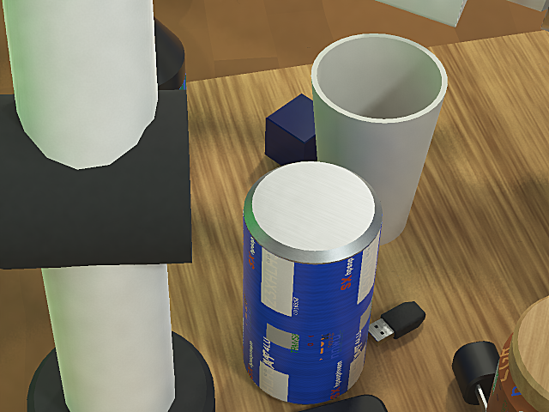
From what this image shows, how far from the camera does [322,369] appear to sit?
2.027ft

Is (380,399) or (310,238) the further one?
(380,399)

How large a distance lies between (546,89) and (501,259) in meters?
0.16

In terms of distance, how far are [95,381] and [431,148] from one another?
31.2 centimetres

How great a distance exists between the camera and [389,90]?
70.4cm

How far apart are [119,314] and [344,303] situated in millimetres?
118

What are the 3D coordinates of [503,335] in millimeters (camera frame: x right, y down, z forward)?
(127, 72, 679)

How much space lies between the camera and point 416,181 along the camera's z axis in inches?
27.34

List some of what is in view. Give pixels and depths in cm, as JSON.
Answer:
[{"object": "USB stick", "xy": [396, 323], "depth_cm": 67.2}, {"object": "can", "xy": [308, 280], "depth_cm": 56.5}]

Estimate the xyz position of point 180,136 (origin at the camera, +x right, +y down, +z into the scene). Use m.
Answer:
(-0.036, -0.027, 0.468)

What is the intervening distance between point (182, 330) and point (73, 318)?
156 mm

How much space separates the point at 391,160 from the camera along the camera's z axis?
659 mm

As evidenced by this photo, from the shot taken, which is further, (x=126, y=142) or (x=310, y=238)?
(x=310, y=238)

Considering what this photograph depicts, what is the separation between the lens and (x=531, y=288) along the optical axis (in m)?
0.70

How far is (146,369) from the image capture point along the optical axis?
0.56 meters

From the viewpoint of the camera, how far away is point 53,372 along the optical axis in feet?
2.01

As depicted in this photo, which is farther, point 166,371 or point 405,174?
point 405,174

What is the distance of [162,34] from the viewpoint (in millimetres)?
678
